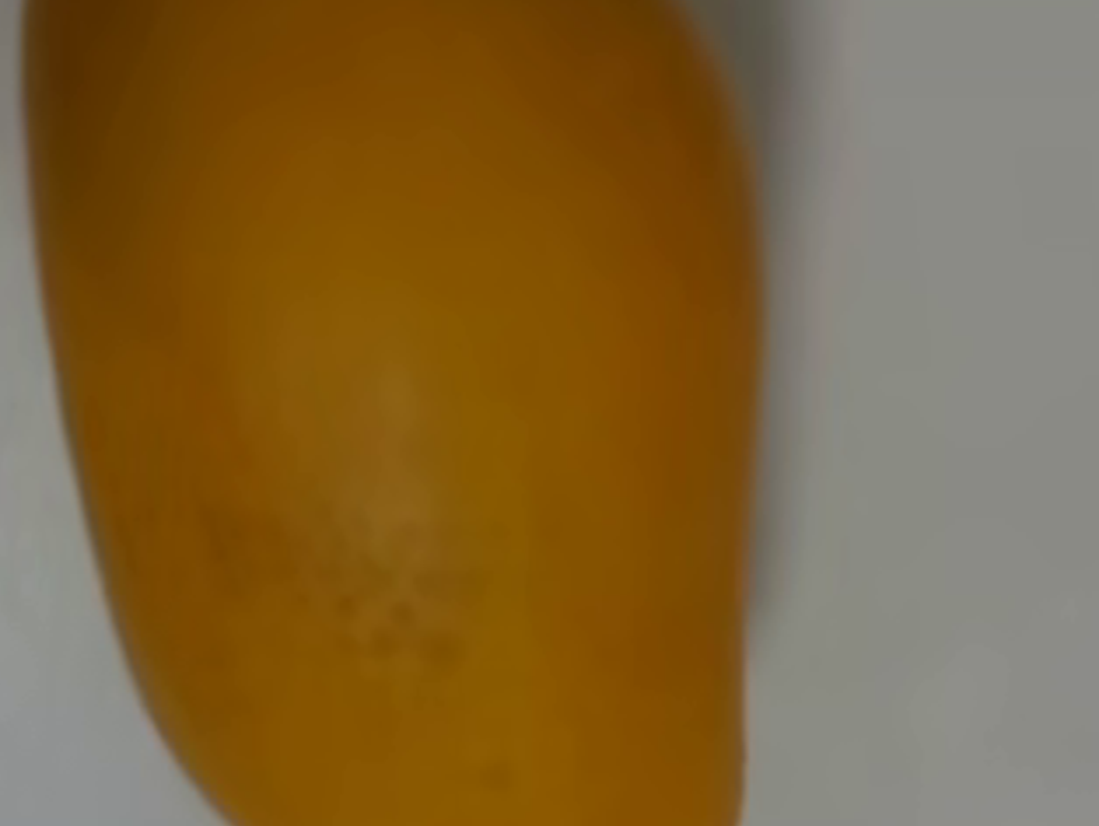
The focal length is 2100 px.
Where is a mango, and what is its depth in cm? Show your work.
Pixel: (393, 330)
Edges: (54, 343), (757, 343)
Size in the image = 757 - 54 = 703 px
Physical size ~ 6.1 cm
Depth = focal length * physical size / size in the image = 2100 * 6.1 / 703 = 18.2 cm
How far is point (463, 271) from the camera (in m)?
0.17
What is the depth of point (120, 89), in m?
0.17
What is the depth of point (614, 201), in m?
0.17
